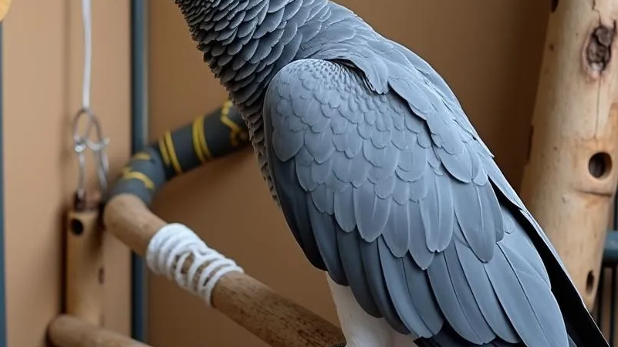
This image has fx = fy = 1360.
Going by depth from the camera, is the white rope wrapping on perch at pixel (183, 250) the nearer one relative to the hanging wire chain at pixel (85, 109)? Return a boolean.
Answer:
true
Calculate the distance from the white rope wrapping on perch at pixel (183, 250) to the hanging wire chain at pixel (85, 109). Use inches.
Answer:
7.4in
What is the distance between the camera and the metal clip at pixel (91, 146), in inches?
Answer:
40.3in
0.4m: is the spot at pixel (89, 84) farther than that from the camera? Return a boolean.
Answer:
true
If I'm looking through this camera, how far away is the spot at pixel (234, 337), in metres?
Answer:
1.047m
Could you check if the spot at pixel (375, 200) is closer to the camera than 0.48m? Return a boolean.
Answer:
false
